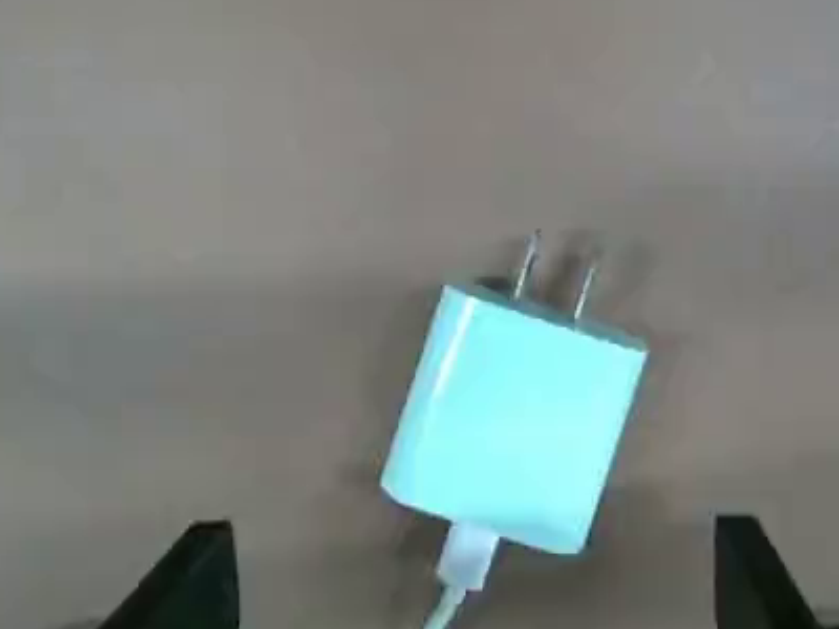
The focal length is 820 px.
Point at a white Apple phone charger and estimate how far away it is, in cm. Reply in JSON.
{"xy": [514, 420], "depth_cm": 15.2}
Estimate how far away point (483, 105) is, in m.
0.179
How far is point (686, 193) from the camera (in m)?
0.179
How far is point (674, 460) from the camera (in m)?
0.181
